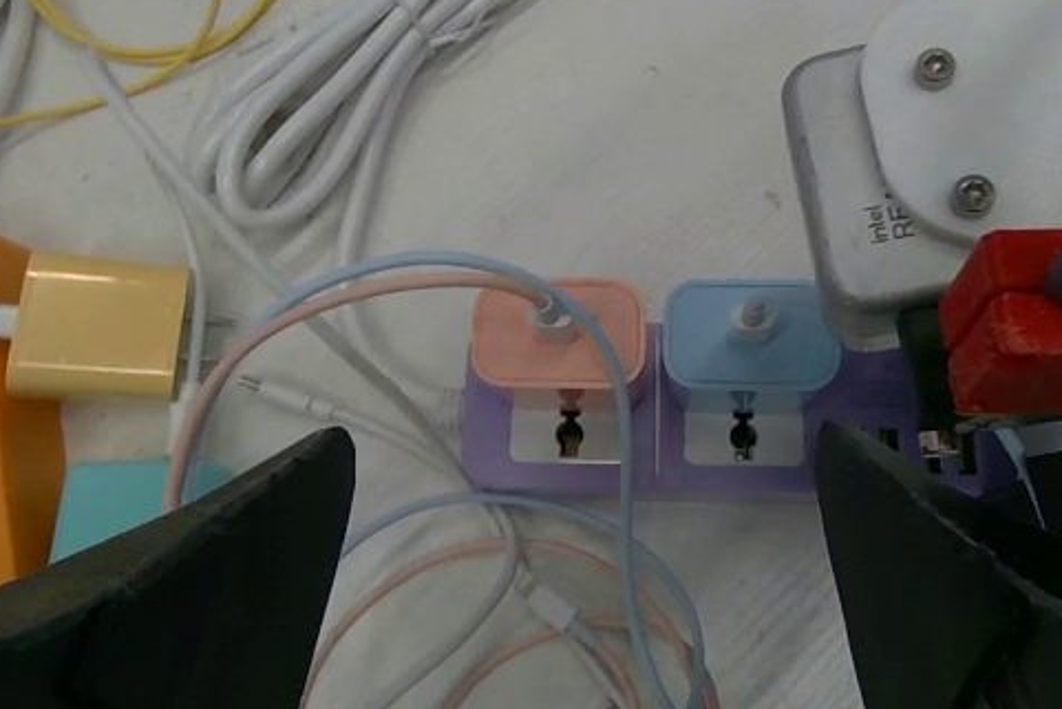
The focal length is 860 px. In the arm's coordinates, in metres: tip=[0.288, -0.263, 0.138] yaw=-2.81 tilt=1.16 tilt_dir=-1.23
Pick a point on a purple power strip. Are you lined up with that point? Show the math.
Purple power strip: pixel (868, 398)
Where the gripper would land, going straight down: (601, 495)
Error right in the image: about 0.077 m
Error up in the image: about 0.026 m
Image right, in the arm's axes = (cos(yaw), sin(yaw)) = (cos(-2.81), sin(-2.81)) = (-0.946, -0.326)
Image up, in the arm's axes = (-sin(yaw), cos(yaw)) = (0.326, -0.946)
Move = error right * image right + error up * image up = 0.077 * (-0.946, -0.326) + 0.026 * (0.326, -0.946) = (-0.064, -0.050) m
Target = tip + move = (0.288, -0.263) + (-0.064, -0.050) = (0.224, -0.313) m
Length of the move = sqrt((-0.064)^2 + (-0.050)^2) = 0.081 m
Lined up (within 0.02 m)? 0.081 >= 0.02, so no
